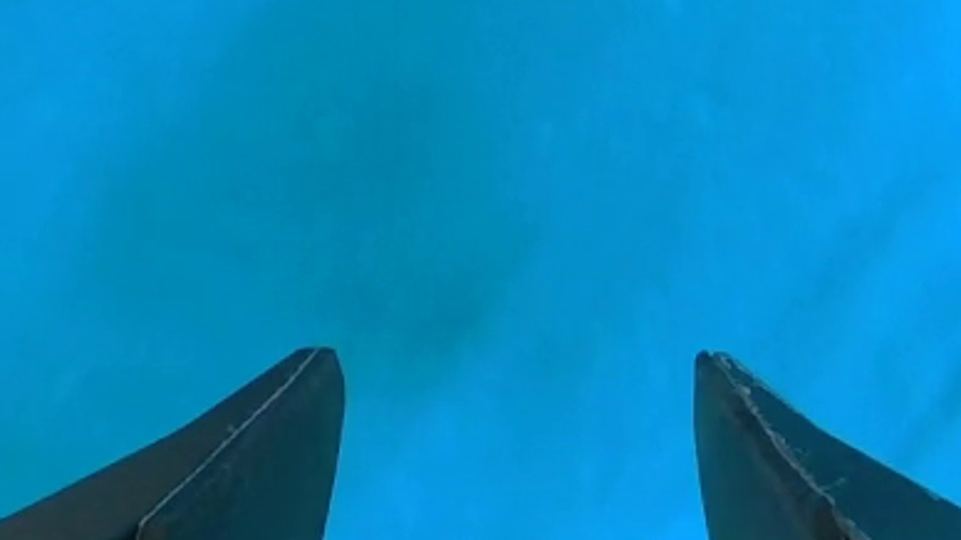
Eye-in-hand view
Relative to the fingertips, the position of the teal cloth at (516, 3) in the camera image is higher.
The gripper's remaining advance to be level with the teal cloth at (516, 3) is 0.077 m.
